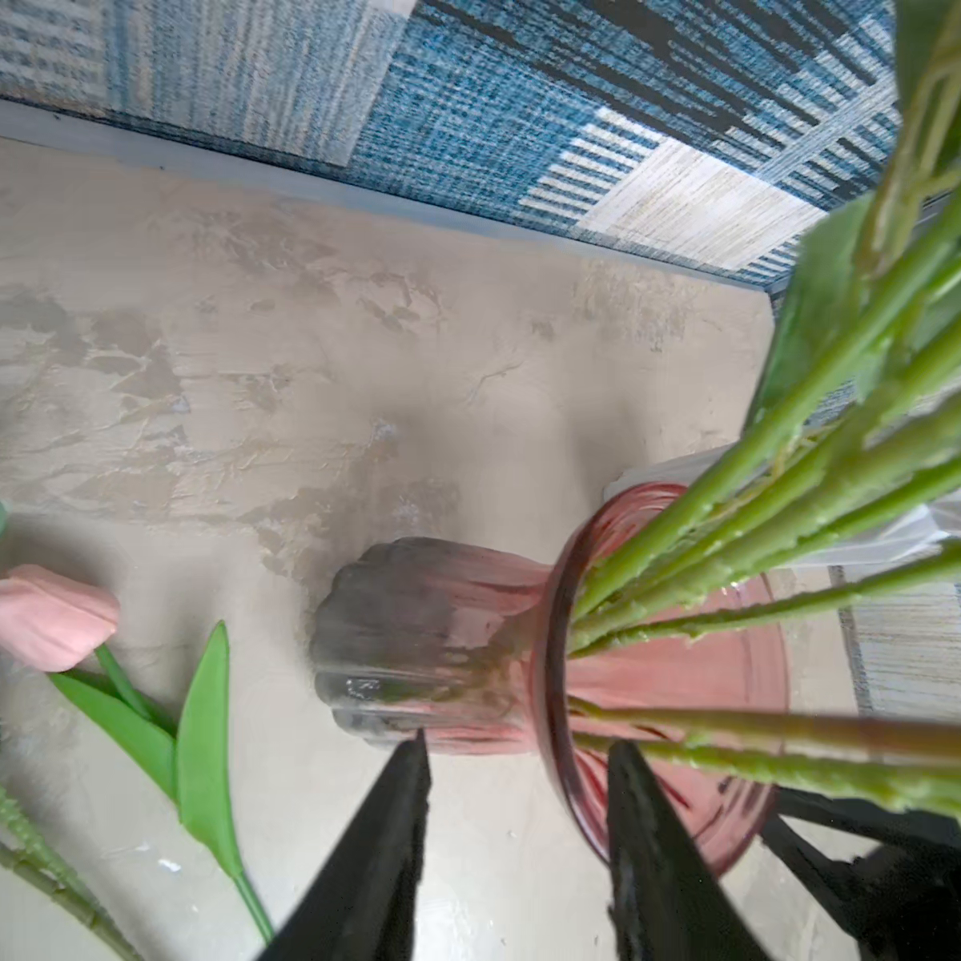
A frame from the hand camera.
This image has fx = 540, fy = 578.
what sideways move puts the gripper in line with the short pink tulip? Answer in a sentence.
The side-to-side move that centers the gripper on the short pink tulip is 18.5cm left.
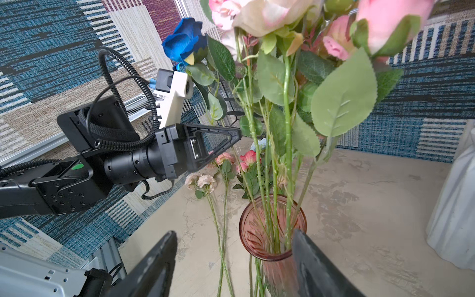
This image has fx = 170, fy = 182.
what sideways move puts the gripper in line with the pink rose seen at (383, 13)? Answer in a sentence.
The side-to-side move that centers the gripper on the pink rose seen at (383, 13) is 10.1cm right.
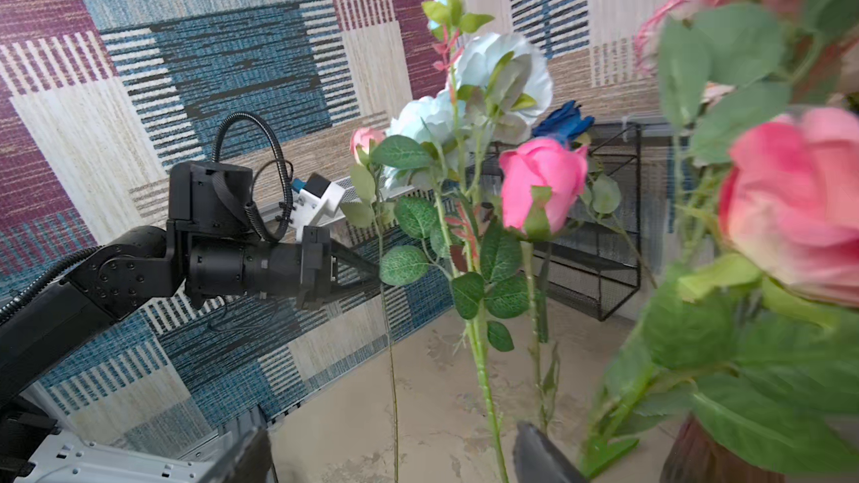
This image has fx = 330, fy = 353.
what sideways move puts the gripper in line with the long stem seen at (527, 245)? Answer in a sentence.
The side-to-side move that centers the gripper on the long stem seen at (527, 245) is 8.6cm right.
